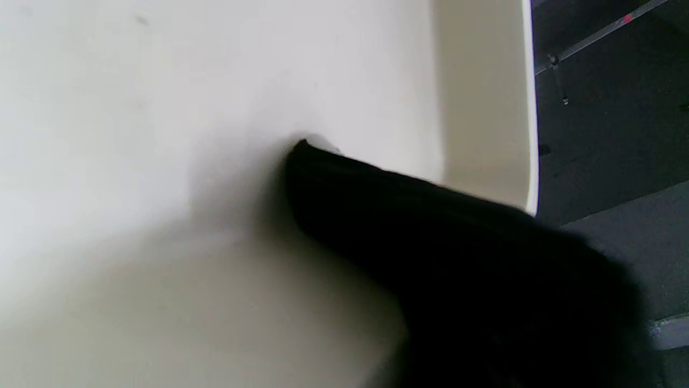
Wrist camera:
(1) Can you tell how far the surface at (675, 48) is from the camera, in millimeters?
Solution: ~2000 millimeters
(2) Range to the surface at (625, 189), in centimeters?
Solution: ~202.6 centimeters
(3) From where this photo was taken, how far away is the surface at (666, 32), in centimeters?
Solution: ~202.9 centimeters
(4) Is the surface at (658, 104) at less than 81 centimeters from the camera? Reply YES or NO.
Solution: NO
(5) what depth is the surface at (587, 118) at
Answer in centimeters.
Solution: ~223.3 centimeters
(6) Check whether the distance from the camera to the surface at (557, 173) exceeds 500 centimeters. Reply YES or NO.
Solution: NO
